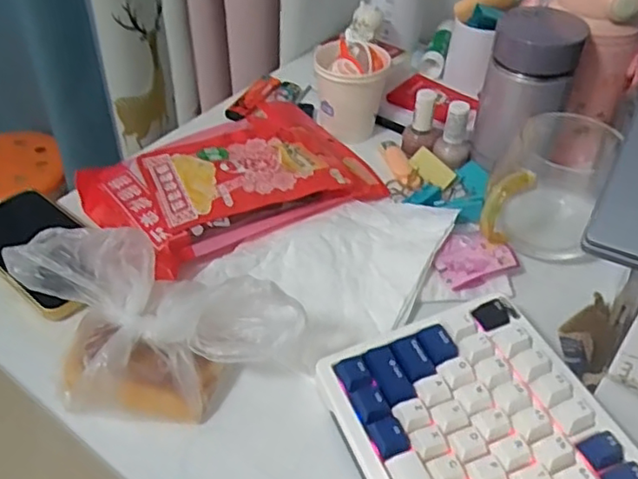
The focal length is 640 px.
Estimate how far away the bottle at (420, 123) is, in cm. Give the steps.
Opposite edges: (433, 89), (410, 157)
Real size ~ 6.5 cm
Size in pixels = sqrt((433 - 410)**2 + (157 - 89)**2) = 72 px
Distance = focal length * real size / size in pixels = 640 * 6.5 / 72 = 57.8 cm
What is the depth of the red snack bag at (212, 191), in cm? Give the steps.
Opposite edges: (98, 226), (338, 140)
Real size ~ 22.3 cm
Size in pixels = sqrt((338 - 98)**2 + (226 - 140)**2) = 255 px
Distance = focal length * real size / size in pixels = 640 * 22.3 / 255 = 56.0 cm
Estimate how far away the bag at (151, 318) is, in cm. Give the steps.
Opposite edges: (13, 278), (304, 309)
Real size ~ 18.8 cm
Size in pixels = sqrt((304 - 13)**2 + (309 - 278)**2) = 293 px
Distance = focal length * real size / size in pixels = 640 * 18.8 / 293 = 41.1 cm
